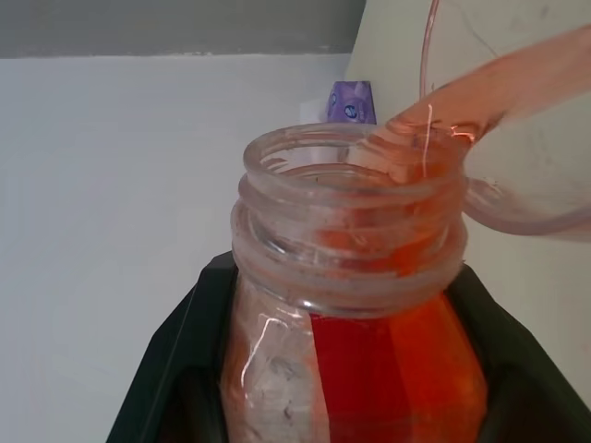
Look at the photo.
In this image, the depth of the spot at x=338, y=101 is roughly 574 mm.
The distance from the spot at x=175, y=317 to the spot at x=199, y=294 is 6 mm.
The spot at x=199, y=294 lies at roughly 69 mm from the camera.
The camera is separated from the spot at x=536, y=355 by 64 mm.
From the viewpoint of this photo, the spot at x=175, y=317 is 67 mm away.
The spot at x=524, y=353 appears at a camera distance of 63 mm.
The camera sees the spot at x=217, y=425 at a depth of 63 mm.
